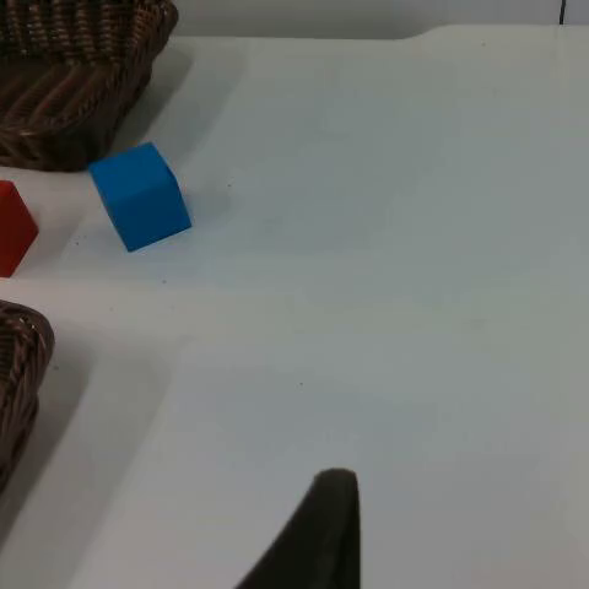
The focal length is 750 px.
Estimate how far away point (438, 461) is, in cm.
42.7
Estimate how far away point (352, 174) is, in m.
0.596
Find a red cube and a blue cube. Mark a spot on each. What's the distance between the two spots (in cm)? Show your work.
Red cube: at (26, 232), depth ≈ 55.3 cm
Blue cube: at (135, 180), depth ≈ 52.6 cm
Gap across the image ≈ 9.5 cm
Depth gap = 55.3 − 52.6 = 2.7 cm
Straight-line distance = √(gap across the image² + depth gap²) = √(9.5² + 2.7²) = 9.9 cm
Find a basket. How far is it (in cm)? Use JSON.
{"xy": [77, 58], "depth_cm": 69.1}
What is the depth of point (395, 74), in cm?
68.5
